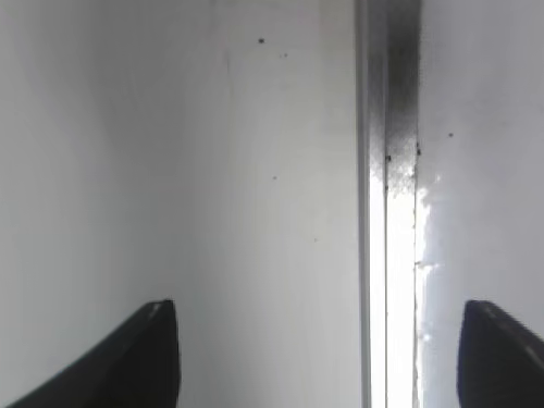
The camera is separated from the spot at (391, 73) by 6.9 in.
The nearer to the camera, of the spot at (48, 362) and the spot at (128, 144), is the spot at (128, 144).
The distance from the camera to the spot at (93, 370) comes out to 3.5 in.
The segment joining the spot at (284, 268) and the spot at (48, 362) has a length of 4.2 in.
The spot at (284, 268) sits 8.0 in from the camera.
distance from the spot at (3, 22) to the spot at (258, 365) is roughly 6.1 in
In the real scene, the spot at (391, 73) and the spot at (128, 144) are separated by 3.7 in, point to point.
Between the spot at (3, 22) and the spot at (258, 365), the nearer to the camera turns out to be the spot at (3, 22).
